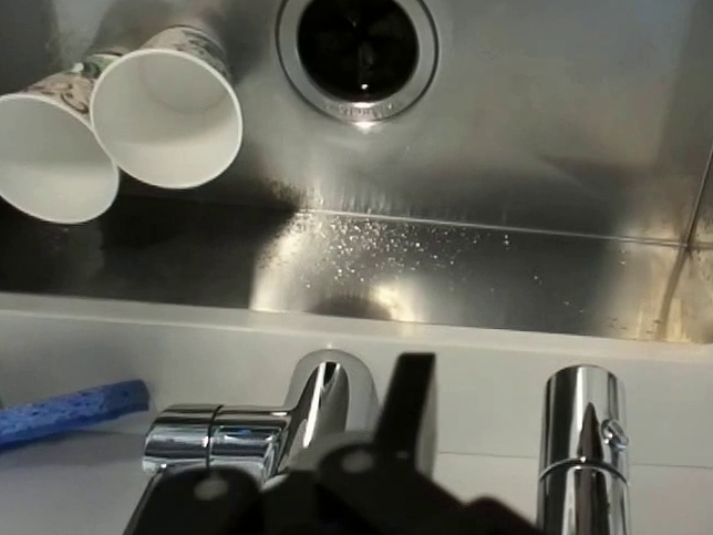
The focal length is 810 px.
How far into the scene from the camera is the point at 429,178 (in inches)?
26.07

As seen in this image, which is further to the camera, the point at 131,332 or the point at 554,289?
the point at 554,289

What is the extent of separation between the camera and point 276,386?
0.560 metres

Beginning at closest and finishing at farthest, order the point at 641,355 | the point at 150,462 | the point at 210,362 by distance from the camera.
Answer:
the point at 150,462, the point at 641,355, the point at 210,362

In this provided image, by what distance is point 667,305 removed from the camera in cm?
59.7

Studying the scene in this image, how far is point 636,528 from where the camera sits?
51.9 cm

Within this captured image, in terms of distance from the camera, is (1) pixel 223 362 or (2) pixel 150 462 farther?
(1) pixel 223 362

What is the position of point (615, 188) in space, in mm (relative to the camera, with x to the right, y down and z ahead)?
(211, -65, 645)

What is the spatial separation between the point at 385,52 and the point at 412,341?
0.749 ft

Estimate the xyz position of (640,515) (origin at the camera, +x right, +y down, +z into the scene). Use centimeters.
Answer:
(19.3, 17.0, 52.8)

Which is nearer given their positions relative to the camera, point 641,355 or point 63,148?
point 641,355

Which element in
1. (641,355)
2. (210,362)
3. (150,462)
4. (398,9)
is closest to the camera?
(150,462)

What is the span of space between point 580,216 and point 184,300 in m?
0.318

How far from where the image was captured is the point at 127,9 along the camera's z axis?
622 millimetres

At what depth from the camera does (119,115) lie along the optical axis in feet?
1.834

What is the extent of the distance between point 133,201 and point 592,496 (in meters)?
0.541

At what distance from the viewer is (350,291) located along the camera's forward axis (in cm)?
59.6

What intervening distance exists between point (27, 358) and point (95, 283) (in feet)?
0.207

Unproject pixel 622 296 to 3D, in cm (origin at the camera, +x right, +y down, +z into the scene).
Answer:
(20.5, 2.2, 60.4)

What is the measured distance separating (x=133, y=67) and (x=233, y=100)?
0.234ft

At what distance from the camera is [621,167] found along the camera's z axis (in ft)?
2.082

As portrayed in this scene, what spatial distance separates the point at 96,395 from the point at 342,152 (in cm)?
26.5

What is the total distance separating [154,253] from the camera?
24.80 inches
